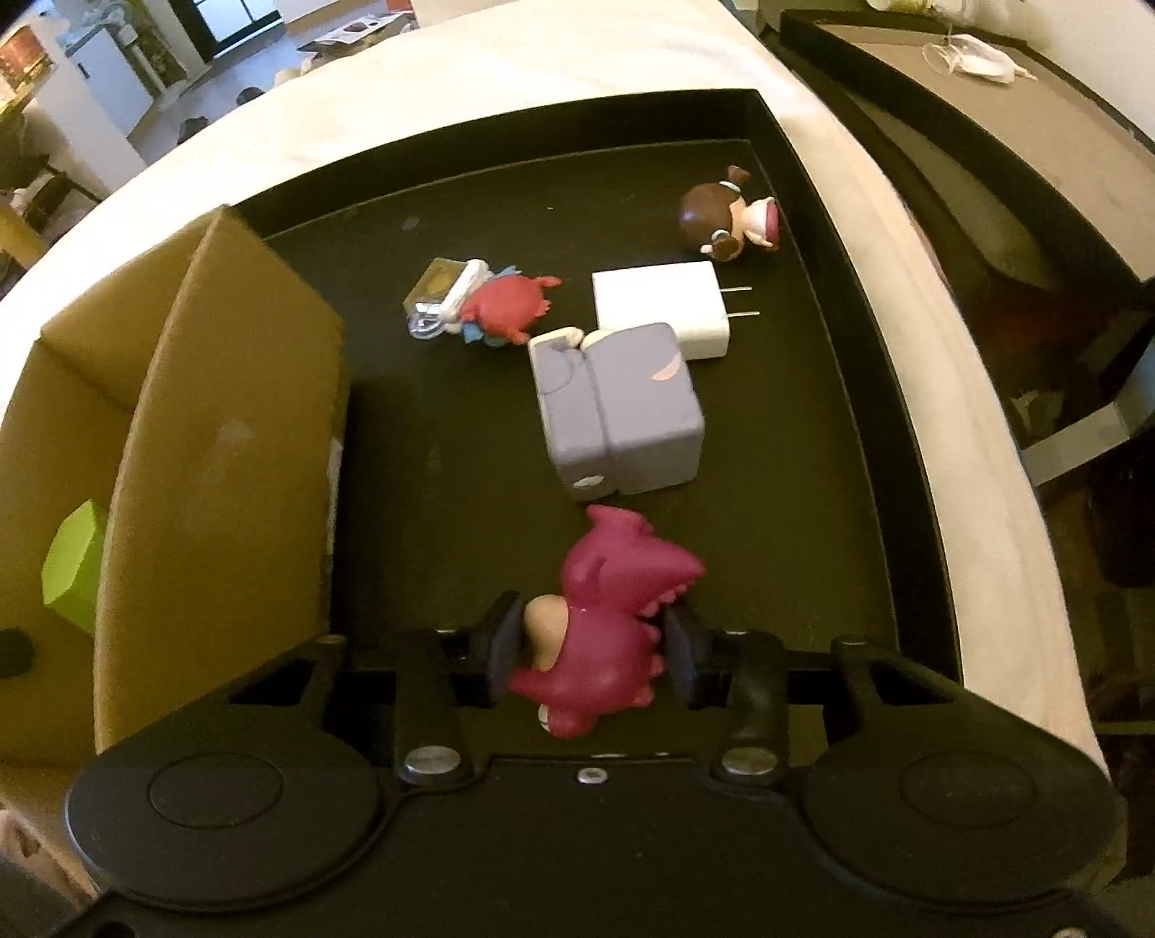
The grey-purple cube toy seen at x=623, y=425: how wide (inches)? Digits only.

1.6

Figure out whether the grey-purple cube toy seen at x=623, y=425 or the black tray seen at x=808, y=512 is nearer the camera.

grey-purple cube toy

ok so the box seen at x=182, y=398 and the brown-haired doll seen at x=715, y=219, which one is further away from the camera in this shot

brown-haired doll

